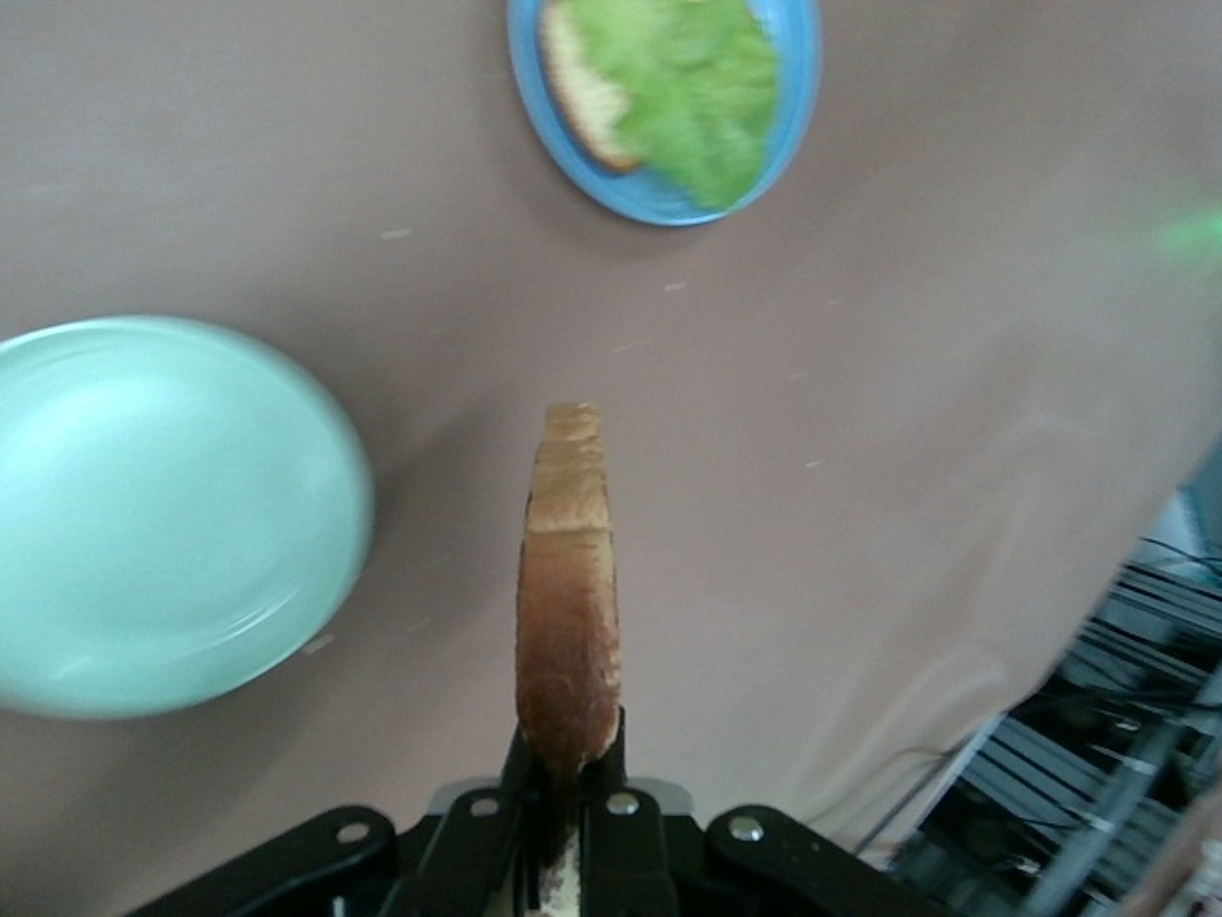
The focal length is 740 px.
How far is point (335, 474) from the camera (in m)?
0.412
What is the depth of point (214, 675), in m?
0.402
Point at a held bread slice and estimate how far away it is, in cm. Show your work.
Pixel: (568, 612)
Opposite edges: (518, 593), (615, 593)
Size in pixels = 615 − 518 = 97 px
True size ≈ 1.8 cm
Distance from the camera = focal length × true size / size in pixels = 740 × 1.8 / 97 = 13.7 cm
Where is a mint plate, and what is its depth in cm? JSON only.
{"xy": [163, 516], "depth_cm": 38.3}
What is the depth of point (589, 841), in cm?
10.7
